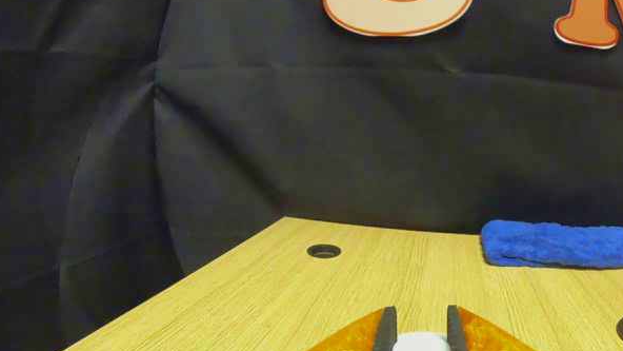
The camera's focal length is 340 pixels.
1. Between the table near (247, 310) and the spot at pixel (386, 76), what's the distance in mm?
499 millimetres
2. Is the table near (247, 310) at a shallower depth than the spot at pixel (568, 343)? Answer yes or no.
No
3. Need to know the nearer one: the spot at pixel (490, 151) or the spot at pixel (324, 181).
The spot at pixel (490, 151)
4. the spot at pixel (281, 139) or the spot at pixel (386, 76) nearer to camera
The spot at pixel (386, 76)
